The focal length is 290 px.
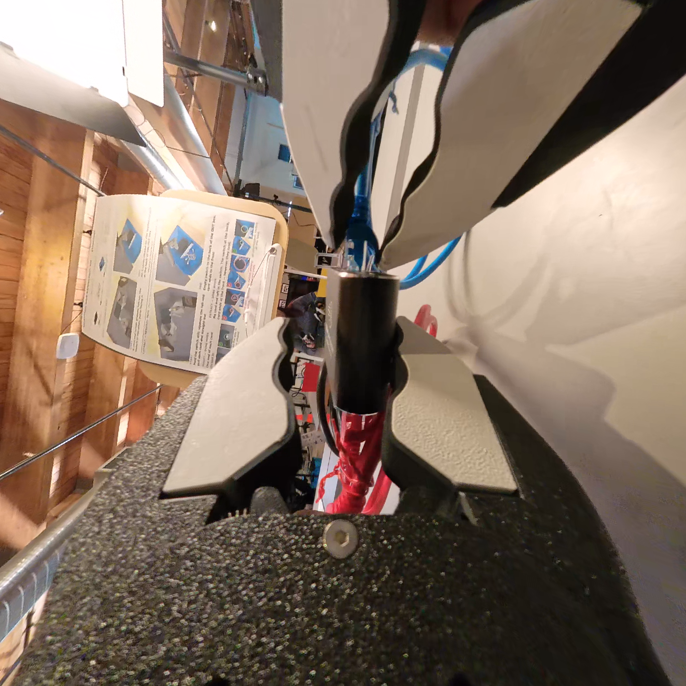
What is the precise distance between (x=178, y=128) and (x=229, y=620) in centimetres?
499.1

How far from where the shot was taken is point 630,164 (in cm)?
11.6

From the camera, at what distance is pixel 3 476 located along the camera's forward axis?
224.0 cm

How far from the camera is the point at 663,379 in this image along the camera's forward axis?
9.5 centimetres

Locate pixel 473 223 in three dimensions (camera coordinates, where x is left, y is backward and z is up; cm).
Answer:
(-4.1, -8.9, 3.7)

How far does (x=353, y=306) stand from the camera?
97mm

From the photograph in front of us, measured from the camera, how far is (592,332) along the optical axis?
120 mm

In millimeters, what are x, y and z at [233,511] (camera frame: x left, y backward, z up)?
(25, -65, -38)

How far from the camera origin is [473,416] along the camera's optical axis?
0.255ft

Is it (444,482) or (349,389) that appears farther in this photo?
(349,389)

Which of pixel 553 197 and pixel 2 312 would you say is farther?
pixel 2 312

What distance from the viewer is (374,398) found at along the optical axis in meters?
0.108

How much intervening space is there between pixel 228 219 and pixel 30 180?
3.636 m

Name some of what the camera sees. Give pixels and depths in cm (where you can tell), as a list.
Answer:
- black switch (362,334): 10.0 cm
- rail (37,564): 234.1 cm
- red cord (356,445)

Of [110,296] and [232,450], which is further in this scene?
[110,296]

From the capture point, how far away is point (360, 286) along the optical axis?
0.095 meters

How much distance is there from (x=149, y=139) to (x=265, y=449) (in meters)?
4.488

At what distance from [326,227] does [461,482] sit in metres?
0.095
